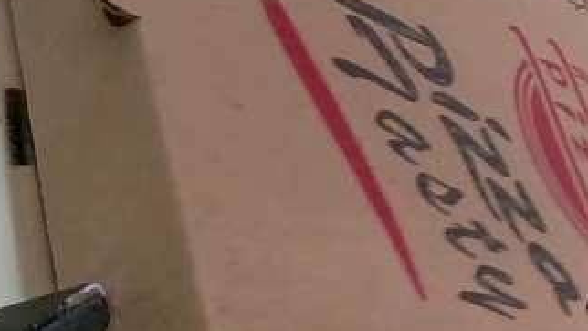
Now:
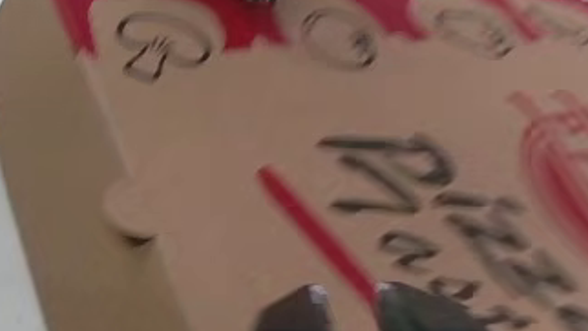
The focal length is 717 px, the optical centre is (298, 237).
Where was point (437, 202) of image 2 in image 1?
[433, 98]
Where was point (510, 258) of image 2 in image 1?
[492, 180]
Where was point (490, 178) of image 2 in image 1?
[483, 96]
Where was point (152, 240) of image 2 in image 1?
[133, 22]
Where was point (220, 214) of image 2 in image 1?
[214, 22]
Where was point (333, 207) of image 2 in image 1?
[334, 63]
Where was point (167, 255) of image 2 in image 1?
[148, 43]
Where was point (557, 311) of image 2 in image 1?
[527, 246]
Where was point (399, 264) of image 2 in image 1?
[390, 145]
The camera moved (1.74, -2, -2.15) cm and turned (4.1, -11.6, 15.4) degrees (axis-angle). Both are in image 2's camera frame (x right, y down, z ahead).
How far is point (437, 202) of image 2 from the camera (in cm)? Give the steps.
Match in image 1: (433, 98)
Lens distortion: small
Without the rotation = (433, 98) rotated by (-4.1, 11.6, -15.4) degrees = (549, 92)
Disparity in x = 549 − 437 = 112 px
Pixels from centre = 549 − 298 = 251 px
Depth = (focal length × move right − pixels from centre × move ahead) / disparity = (717 × 1.74 − 251 × (-2.15)) / 112 = (1247.58 − (-539.65)) / 112 = 1787.23 / 112 = 16.0 cm
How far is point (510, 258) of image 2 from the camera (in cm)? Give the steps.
Match in image 1: (492, 180)
Lens distortion: small
Without the rotation = (492, 180) rotated by (-4.1, 11.6, -15.4) degrees = (638, 155)
Disparity in x = 638 − 510 = 128 px
Pixels from centre = 638 − 298 = 340 px
Depth = (focal length × move right − pixels from centre × move ahead) / disparity = (717 × 1.74 − 340 × (-2.15)) / 128 = (1247.58 − (-731)) / 128 = 1978.58 / 128 = 15.5 cm
